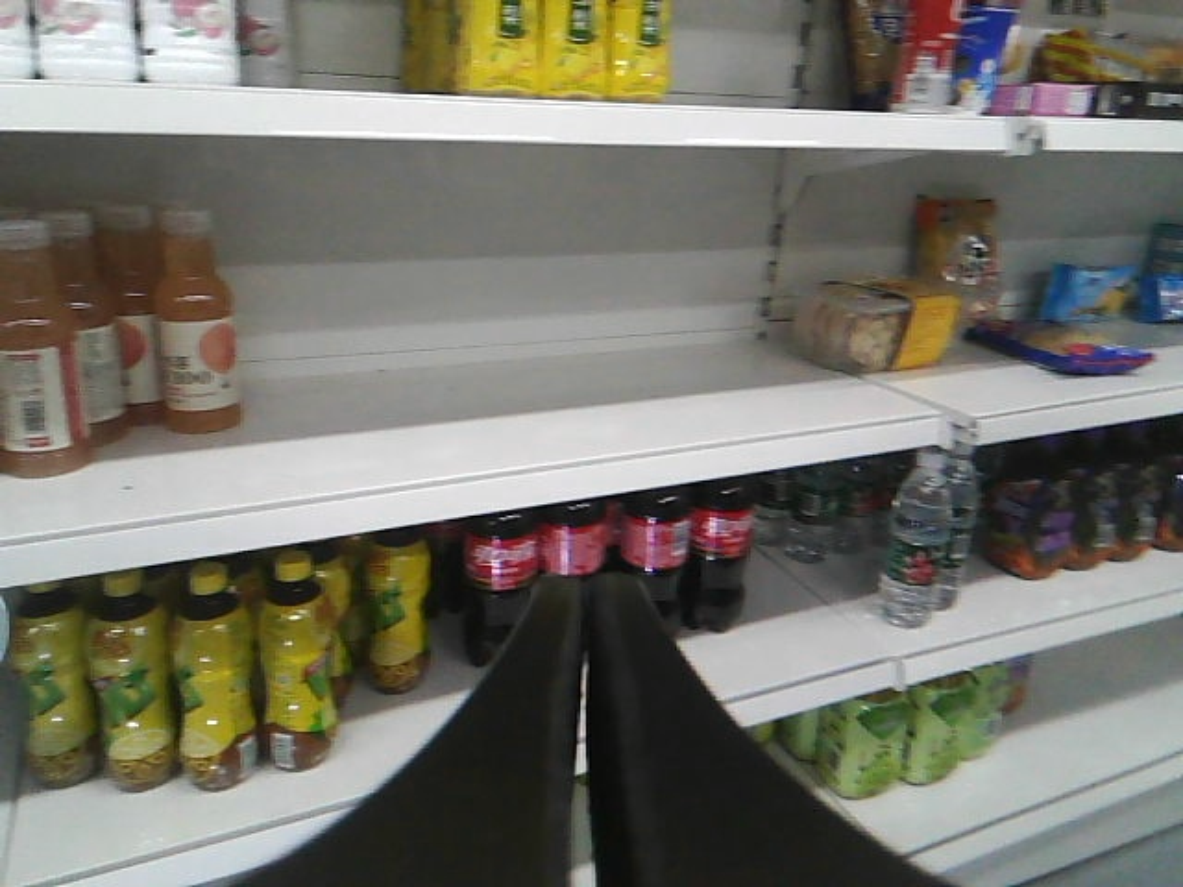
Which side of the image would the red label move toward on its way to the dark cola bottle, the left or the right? right
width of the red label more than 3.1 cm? yes
